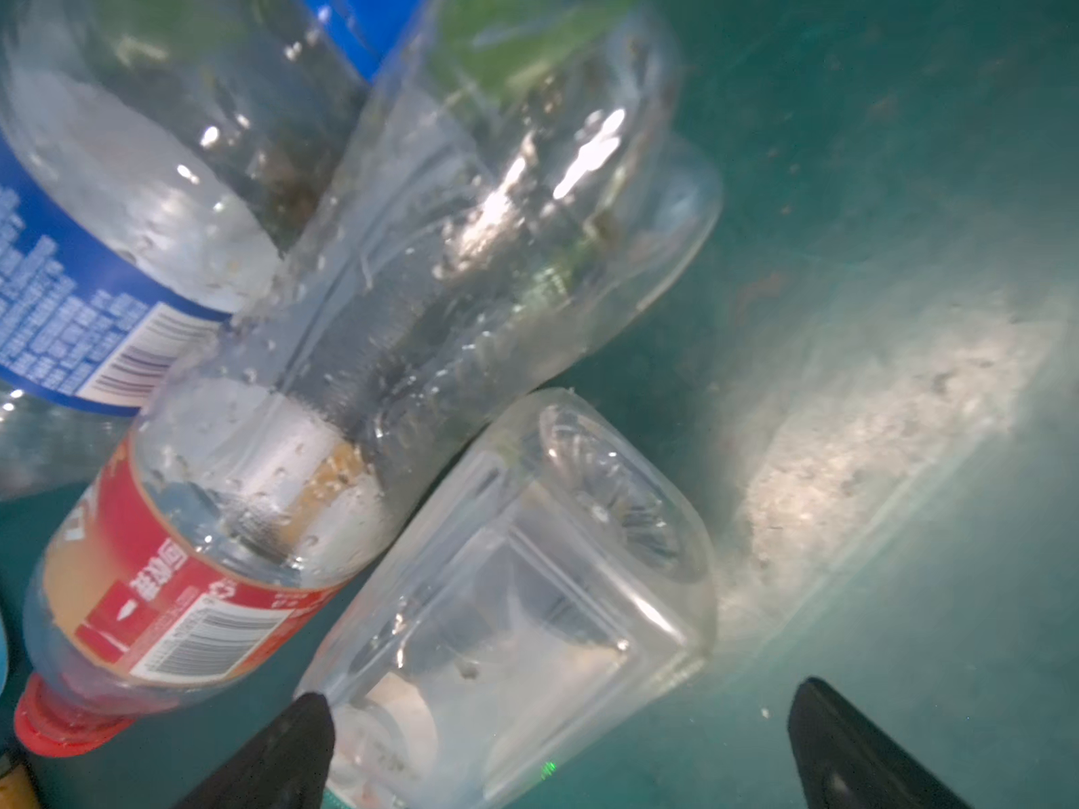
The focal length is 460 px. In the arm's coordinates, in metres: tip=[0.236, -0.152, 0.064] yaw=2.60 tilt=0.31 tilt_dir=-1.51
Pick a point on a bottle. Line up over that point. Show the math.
Bottle: at (116, 213)
Going straight down, the gripper lands at: (580, 571)
Gap right in the image: about -0.079 m
Gap up in the image: about 0.090 m
Image right, in the arm's axes = (cos(yaw), sin(yaw)) = (cos(2.60), sin(2.60)) = (-0.857, 0.516)
Image up, in the arm's axes = (-sin(yaw), cos(yaw)) = (-0.516, -0.857)
Move = gap right * image right + gap up * image up = -0.079 * (-0.857, 0.516) + 0.090 * (-0.516, -0.857) = (0.021, -0.118) m
Goal = tip + move = (0.236, -0.152) + (0.021, -0.118) = (0.257, -0.270) m
Length of the move = sqrt(0.021^2 + (-0.118)^2) = 0.120 m
Lined up before the move (within 0.02 m)? 0.120 >= 0.02, so no
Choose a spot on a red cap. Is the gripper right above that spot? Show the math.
Red cap: at (57, 730)
Going straight down, the gripper lands at: (580, 571)
Gap right in the image: about -0.156 m
Gap up in the image: about -0.040 m
Image right, in the arm's axes = (cos(yaw), sin(yaw)) = (cos(2.60), sin(2.60)) = (-0.857, 0.516)
Image up, in the arm's axes = (-sin(yaw), cos(yaw)) = (-0.516, -0.857)
Move = gap right * image right + gap up * image up = -0.156 * (-0.857, 0.516) + (-0.040) * (-0.516, -0.857) = (0.154, -0.046) m
Goal = tip + move = (0.236, -0.152) + (0.154, -0.046) = (0.390, -0.198) m
Length of the move = sqrt(0.154^2 + (-0.046)^2) = 0.161 m
Lined up (within 0.02 m)? 0.161 >= 0.02, so no
